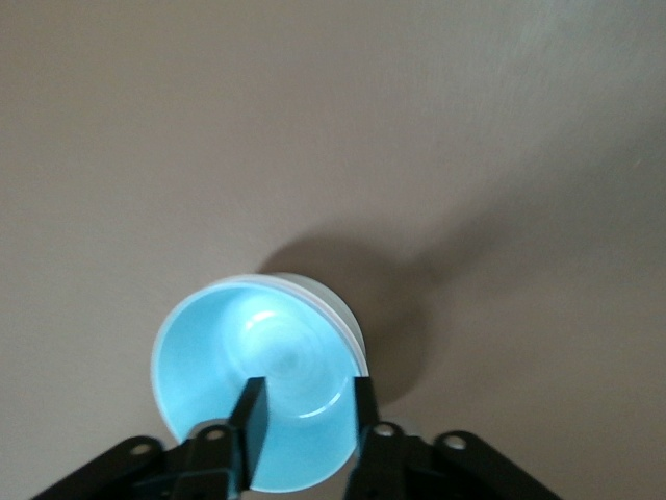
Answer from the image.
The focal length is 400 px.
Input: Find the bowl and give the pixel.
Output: [224, 365]
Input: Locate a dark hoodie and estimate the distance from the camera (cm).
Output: This image doesn't seem to have a dark hoodie in it.
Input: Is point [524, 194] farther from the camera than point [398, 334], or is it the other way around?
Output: Point [398, 334]
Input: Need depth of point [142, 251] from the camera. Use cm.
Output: 26.3 cm
